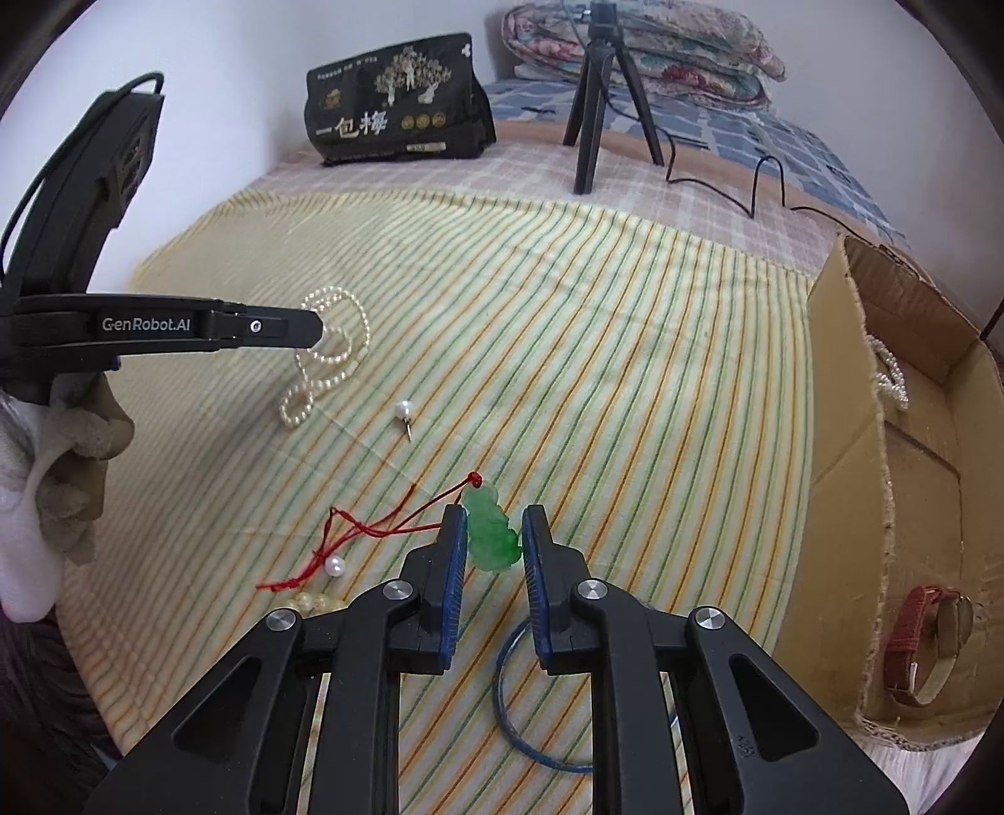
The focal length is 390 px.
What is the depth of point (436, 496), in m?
0.147
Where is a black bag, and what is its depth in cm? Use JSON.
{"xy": [409, 100], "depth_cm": 30.3}
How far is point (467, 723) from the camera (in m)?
0.101
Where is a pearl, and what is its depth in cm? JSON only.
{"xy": [332, 564], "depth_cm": 13.1}
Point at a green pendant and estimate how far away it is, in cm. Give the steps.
Position in the image: (493, 544)
Edges: (478, 487), (500, 571)
Span in the image = √((500 − 478)² + (571 − 487)²) = 87 px
Actual span ≈ 2.8 cm
Distance from the camera = focal length × actual span ÷ span in the image = 390 × 2.8 ÷ 87 = 12.6 cm
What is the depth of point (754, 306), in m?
0.188
